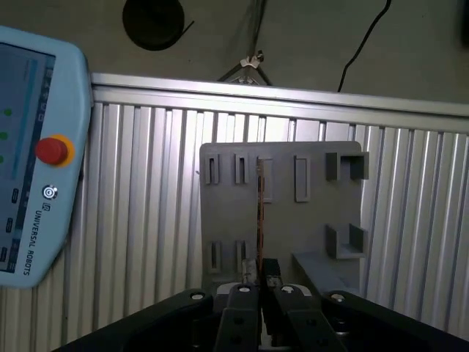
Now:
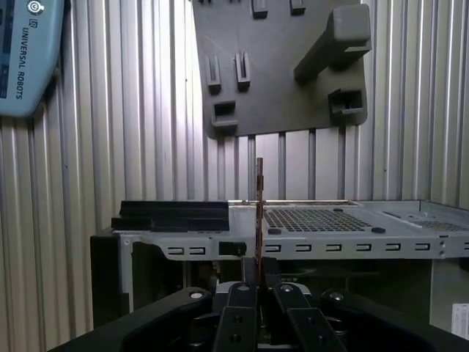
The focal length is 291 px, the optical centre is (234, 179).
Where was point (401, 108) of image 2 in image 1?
[391, 291]
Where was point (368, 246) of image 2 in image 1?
out of view
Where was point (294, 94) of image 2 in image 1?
[291, 276]
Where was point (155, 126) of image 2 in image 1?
[155, 293]
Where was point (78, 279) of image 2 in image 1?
out of view
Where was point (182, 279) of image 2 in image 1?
out of view
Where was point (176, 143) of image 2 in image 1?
hidden
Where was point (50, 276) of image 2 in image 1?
out of view
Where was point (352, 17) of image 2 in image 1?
hidden
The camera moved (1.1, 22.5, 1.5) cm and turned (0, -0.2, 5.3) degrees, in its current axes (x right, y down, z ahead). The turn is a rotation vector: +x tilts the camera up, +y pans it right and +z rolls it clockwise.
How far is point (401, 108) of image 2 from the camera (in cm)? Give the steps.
Match in image 1: (391, 291)
Lens distortion: small
Corrected for the turn = (391, 291) rotated by (0, 0.2, -5.3) degrees = (402, 276)
Disparity in y = 276 - 108 = 168 px
Pixels from centre = 276 - 179 = 97 px
Depth = (focal length × move down - pixels from centre × move ahead) / disparity = (291 × 22.5 - 97 × 1.5) / 168 = (6547.5 - 145.5) / 168 = 6402 / 168 = 38.1 cm
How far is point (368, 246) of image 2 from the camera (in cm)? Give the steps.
Match in image 1: out of view, so can't triangulate
Depth ≈ 20.9 cm
